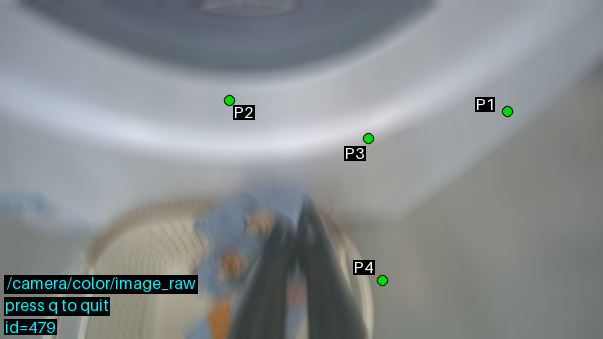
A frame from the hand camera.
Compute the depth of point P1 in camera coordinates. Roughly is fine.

218mm

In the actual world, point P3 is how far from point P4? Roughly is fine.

280mm

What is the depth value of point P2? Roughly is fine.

198mm

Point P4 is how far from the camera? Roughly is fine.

398mm

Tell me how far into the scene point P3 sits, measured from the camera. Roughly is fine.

229mm

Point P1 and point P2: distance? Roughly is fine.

253mm

